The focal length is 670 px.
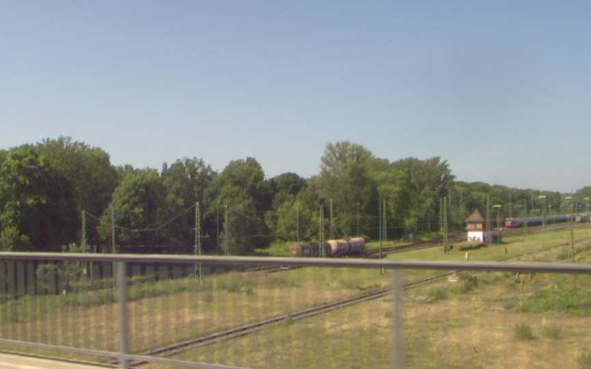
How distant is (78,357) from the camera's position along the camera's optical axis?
44.5 metres

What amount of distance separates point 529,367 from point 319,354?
1300cm

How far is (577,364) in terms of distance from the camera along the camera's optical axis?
4447 centimetres

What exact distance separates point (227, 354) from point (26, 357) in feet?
46.5

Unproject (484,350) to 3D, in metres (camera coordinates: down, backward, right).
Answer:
(11.23, -49.21, 12.91)

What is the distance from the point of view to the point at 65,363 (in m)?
42.5

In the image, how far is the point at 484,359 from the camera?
45.9 metres

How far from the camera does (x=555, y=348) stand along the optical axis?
50.1 metres

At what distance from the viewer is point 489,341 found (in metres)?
52.4

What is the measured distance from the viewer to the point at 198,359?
43880mm

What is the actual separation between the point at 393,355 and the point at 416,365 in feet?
10.8

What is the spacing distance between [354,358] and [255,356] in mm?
6600

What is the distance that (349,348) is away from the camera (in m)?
48.8

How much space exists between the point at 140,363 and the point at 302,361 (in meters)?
11.0

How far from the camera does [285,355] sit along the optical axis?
1820 inches

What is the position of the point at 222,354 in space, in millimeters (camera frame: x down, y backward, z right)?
(11379, -45985, -5105)

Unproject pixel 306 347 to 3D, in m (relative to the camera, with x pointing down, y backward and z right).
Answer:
(11.49, -49.24, 0.68)

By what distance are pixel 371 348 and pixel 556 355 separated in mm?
11864
